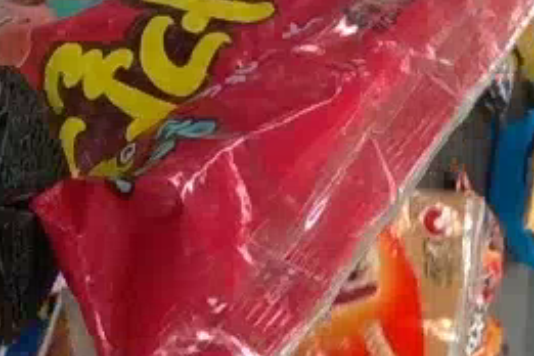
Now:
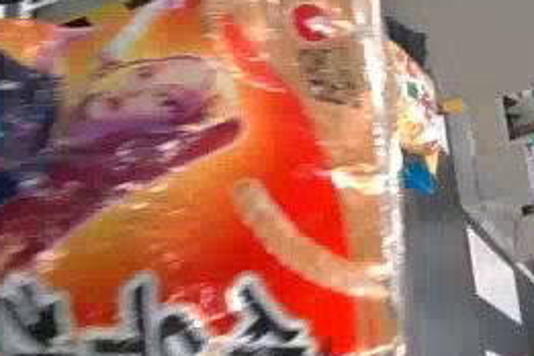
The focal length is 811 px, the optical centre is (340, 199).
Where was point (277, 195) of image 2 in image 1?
[387, 332]
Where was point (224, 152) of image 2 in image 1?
[363, 302]
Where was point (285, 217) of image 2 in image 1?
[389, 346]
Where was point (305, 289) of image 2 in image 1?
out of view
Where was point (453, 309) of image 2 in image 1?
out of view
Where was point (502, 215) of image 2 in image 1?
out of view
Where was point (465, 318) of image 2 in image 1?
out of view
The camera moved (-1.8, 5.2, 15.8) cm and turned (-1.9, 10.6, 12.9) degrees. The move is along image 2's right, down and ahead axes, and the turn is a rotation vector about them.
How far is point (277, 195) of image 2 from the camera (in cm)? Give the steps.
Match in image 1: (387, 332)
Lens distortion: small
Corrected for the turn = (387, 332) rotated by (1.9, -10.6, -12.9) degrees = (263, 308)
Shift in y = 308 − 195 = 113 px
Pixels from centre = 308 − 199 = 109 px
Depth = (focal length × move down − pixels from centre × move ahead) ÷ shift = (811 × 5.2 − 109 × 15.8) ÷ 113 = (4217.2 − 1722.2) ÷ 113 = 2495 ÷ 113 = 22.1 cm
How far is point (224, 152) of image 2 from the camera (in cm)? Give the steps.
Match in image 1: (363, 302)
Lens distortion: small
Corrected for the turn = (363, 302) rotated by (1.9, -10.6, -12.9) degrees = (233, 285)
Shift in y = 285 − 152 = 133 px
Pixels from centre = 285 − 199 = 86 px
Depth = (focal length × move down − pixels from centre × move ahead) ÷ shift = (811 × 5.2 − 86 × 15.8) ÷ 133 = (4217.2 − 1358.8) ÷ 133 = 2858.4 ÷ 133 = 21.5 cm
